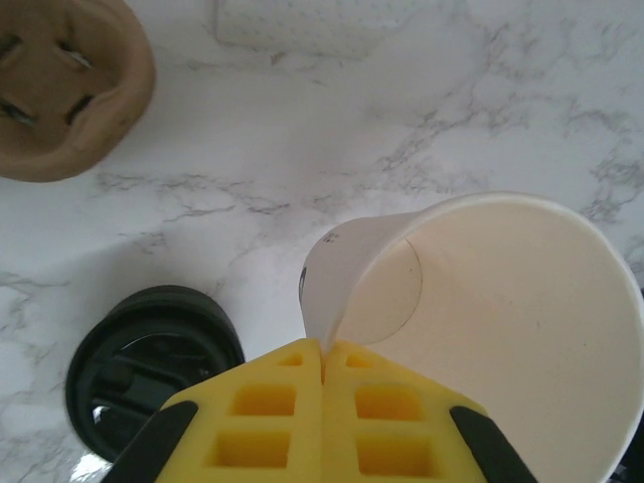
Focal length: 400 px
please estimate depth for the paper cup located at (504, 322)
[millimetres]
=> Roughly 137 mm.
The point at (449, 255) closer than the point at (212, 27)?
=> yes
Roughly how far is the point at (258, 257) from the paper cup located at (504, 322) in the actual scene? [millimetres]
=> About 180 mm apart.
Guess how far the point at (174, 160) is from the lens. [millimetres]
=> That's 261 mm.
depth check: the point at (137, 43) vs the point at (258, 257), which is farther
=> That's the point at (258, 257).
